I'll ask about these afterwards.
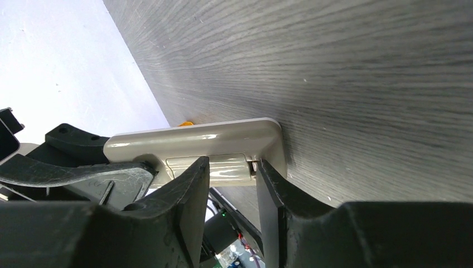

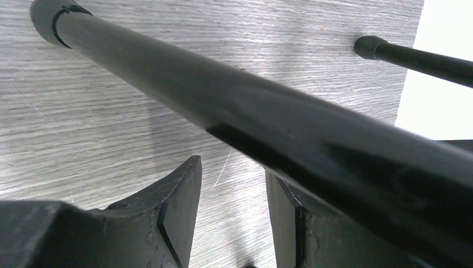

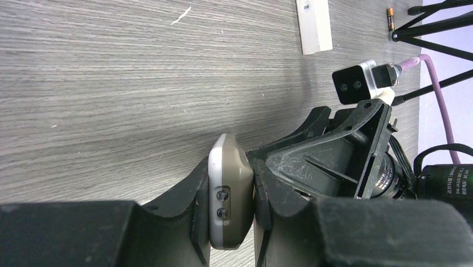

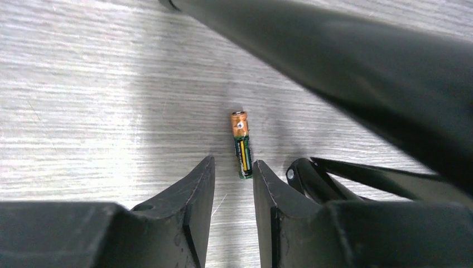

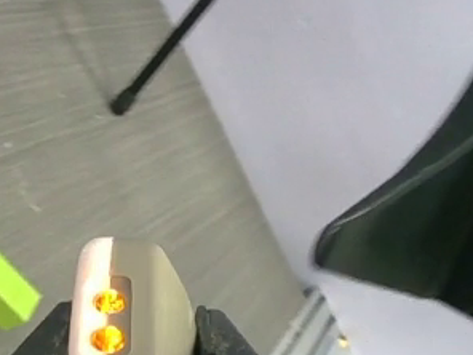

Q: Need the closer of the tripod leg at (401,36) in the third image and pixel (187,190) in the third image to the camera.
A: Pixel (187,190) in the third image
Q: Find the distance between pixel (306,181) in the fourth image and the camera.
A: ~14.6 centimetres
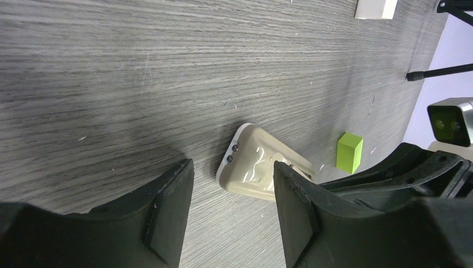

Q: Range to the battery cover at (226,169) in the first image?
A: ~15.7 centimetres
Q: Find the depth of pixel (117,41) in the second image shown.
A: ~7.9 centimetres
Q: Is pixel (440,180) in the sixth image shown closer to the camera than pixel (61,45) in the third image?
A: No
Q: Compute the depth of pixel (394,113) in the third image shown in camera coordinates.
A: ~52.7 centimetres
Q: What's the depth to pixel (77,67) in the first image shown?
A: ~54.2 centimetres
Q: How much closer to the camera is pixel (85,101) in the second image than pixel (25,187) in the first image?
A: 6.1 centimetres
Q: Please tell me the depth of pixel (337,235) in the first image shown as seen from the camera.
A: ~4.1 centimetres
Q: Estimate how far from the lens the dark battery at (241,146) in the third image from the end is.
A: ~15.0 centimetres
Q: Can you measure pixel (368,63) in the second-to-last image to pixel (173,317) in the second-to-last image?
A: ~72.5 centimetres
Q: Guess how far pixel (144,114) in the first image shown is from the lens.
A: ~63.6 centimetres
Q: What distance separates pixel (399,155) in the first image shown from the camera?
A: ~9.0 centimetres
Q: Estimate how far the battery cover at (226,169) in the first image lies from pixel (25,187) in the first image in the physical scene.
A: ~15.5 centimetres
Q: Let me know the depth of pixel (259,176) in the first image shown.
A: ~13.0 centimetres
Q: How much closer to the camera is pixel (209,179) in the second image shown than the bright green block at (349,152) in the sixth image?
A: 14.2 centimetres
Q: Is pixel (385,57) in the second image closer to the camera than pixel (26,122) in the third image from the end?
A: No
